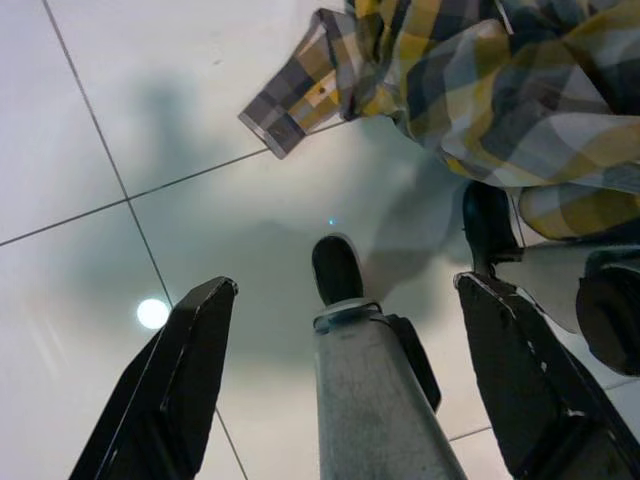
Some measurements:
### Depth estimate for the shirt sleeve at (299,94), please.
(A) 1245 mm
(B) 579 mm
(B) 579 mm

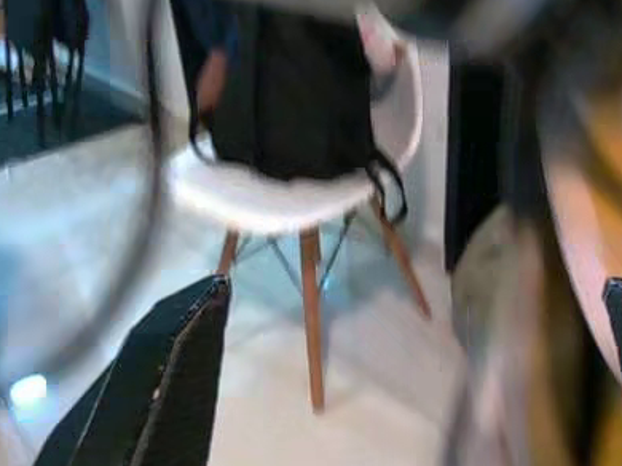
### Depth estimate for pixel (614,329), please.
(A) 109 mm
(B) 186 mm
(A) 109 mm

